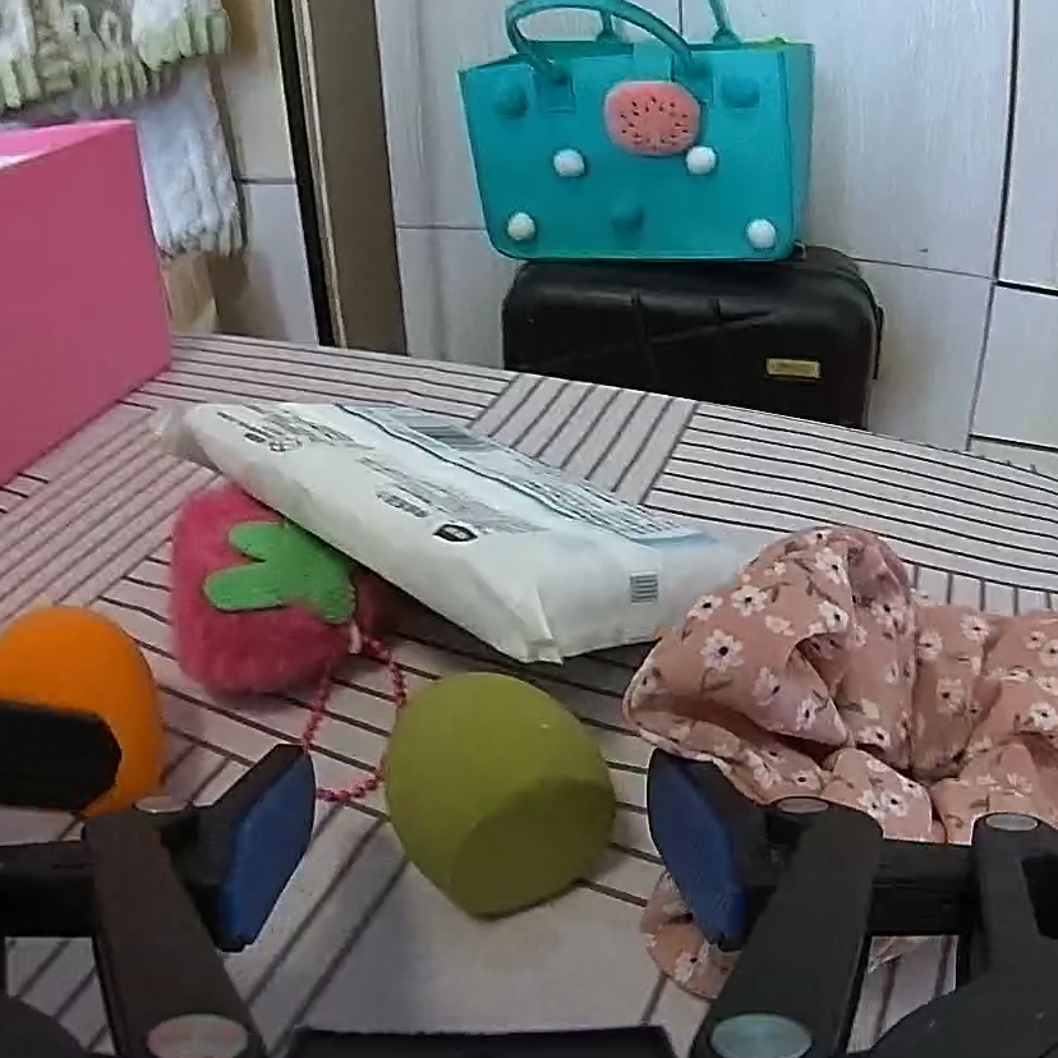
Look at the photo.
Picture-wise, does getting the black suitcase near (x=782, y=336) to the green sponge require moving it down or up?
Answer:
down
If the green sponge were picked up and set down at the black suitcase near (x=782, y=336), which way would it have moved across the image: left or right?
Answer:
right
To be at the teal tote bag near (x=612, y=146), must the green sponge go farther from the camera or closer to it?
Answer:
farther
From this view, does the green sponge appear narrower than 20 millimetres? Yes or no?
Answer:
no
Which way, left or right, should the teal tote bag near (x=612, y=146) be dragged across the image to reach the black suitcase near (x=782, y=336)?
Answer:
right
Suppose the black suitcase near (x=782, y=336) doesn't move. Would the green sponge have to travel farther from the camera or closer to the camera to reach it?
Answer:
farther
